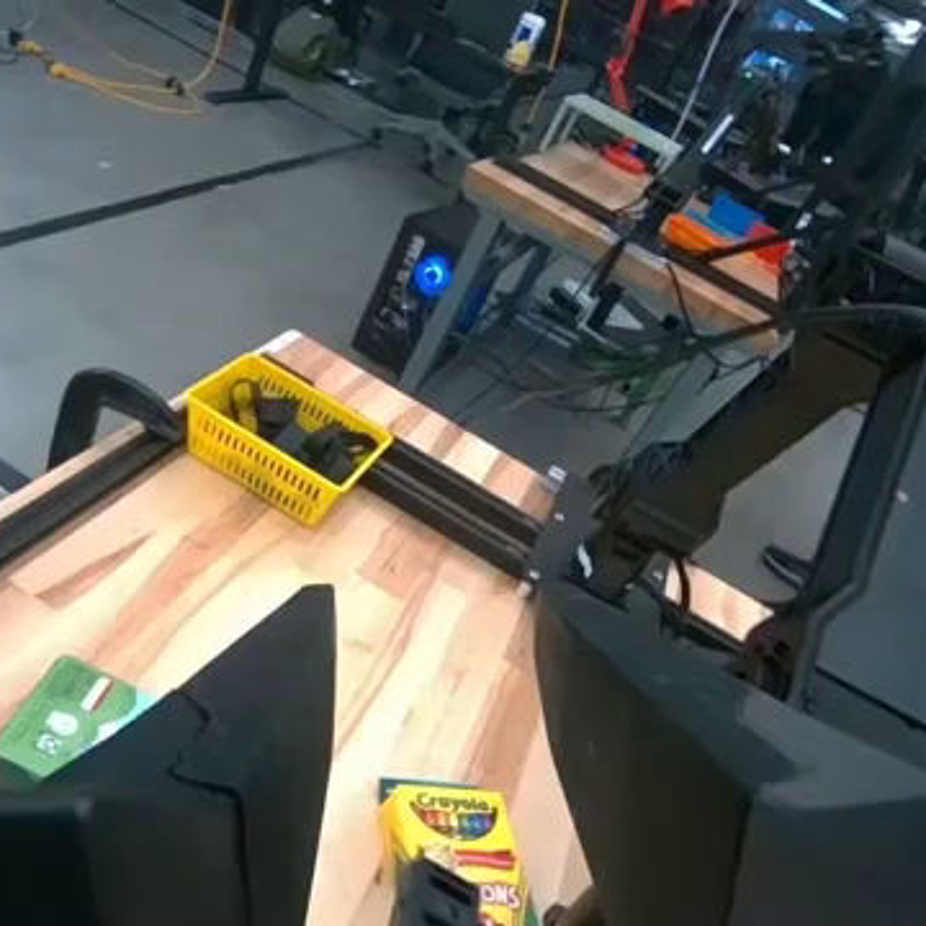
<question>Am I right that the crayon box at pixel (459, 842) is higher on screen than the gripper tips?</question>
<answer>No.</answer>
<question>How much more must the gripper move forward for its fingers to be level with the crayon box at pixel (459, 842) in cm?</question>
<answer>27.7cm.</answer>
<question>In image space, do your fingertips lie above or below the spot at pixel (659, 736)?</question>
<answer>Above.</answer>
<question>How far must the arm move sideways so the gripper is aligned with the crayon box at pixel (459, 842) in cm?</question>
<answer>Right by 4.1cm.</answer>
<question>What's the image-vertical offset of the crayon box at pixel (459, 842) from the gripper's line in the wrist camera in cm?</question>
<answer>Down by 30.6cm.</answer>
